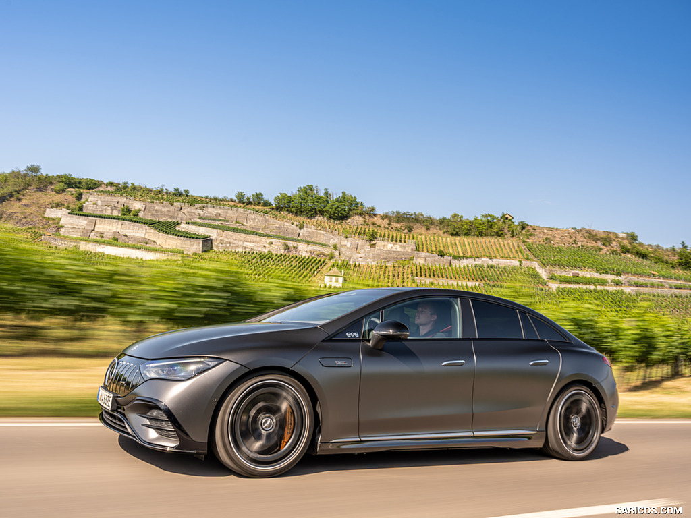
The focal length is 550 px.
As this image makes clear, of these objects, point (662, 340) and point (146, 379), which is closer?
point (146, 379)

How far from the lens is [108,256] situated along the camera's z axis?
33.3 feet

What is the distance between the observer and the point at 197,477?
3.90m

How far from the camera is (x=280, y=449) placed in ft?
13.3

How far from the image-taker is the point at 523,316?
5402mm

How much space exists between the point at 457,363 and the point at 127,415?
2.62m

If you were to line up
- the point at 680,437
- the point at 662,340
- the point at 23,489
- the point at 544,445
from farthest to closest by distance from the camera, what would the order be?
the point at 662,340, the point at 680,437, the point at 544,445, the point at 23,489

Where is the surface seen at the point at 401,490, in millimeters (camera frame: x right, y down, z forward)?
(399, 1643, 3932)

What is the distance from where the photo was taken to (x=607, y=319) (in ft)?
41.5

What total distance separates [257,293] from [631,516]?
23.2ft

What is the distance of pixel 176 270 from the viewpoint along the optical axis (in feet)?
31.7

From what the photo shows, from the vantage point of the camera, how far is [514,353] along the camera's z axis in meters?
5.06

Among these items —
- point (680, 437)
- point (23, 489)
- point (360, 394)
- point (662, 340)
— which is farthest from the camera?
point (662, 340)

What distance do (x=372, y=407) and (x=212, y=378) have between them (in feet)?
4.14

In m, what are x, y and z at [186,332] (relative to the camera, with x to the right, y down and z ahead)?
(-1.29, 0.59, 4.49)

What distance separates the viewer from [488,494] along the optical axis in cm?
401

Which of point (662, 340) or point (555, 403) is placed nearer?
point (555, 403)

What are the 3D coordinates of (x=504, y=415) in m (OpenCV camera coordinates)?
(1.39, 1.37, 4.86)

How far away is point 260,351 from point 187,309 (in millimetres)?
5465

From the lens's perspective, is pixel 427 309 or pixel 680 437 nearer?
pixel 427 309

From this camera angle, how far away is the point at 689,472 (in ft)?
16.4

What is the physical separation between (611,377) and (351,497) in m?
3.22

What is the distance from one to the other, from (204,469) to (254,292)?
228 inches
